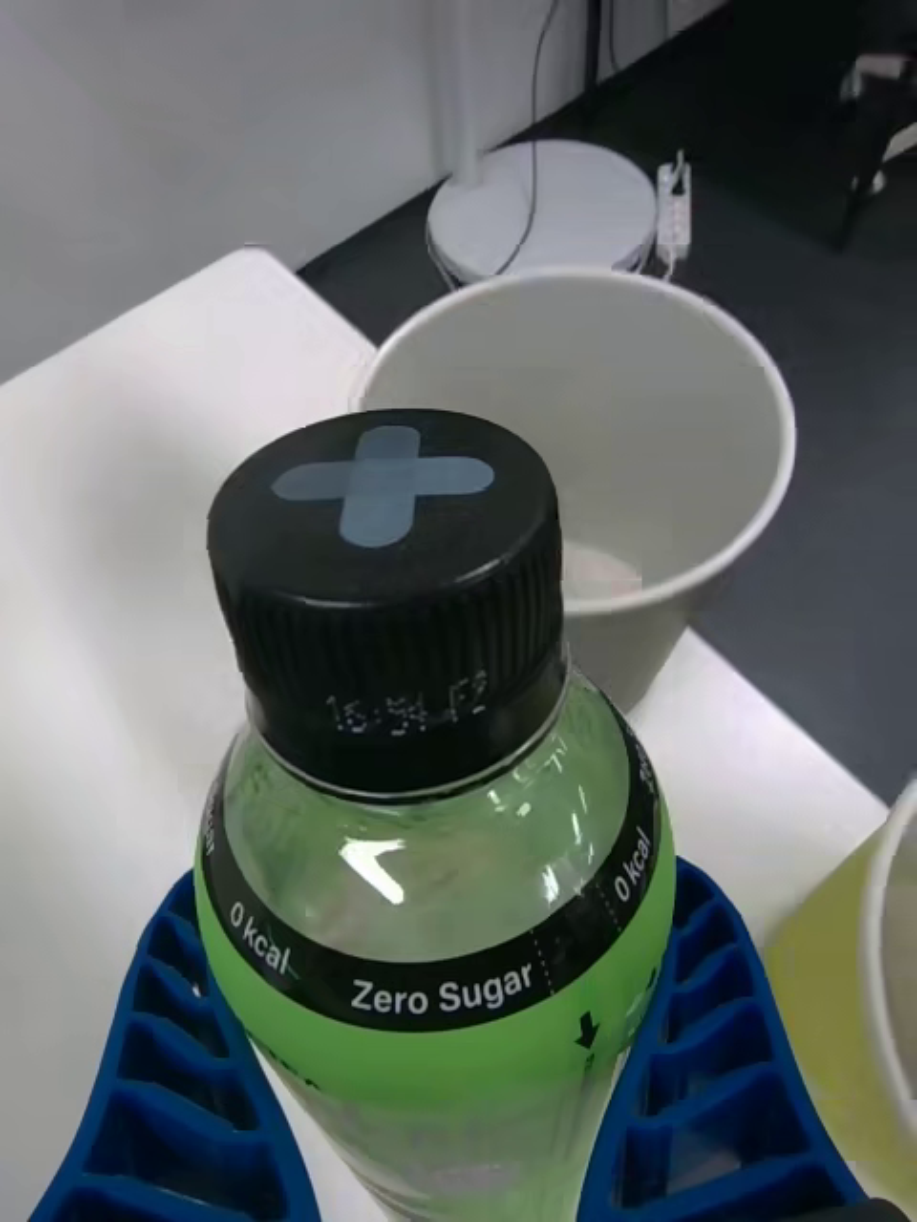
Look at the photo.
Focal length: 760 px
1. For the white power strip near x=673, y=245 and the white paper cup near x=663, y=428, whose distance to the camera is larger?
white power strip
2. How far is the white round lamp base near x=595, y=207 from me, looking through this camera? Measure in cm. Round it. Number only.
185
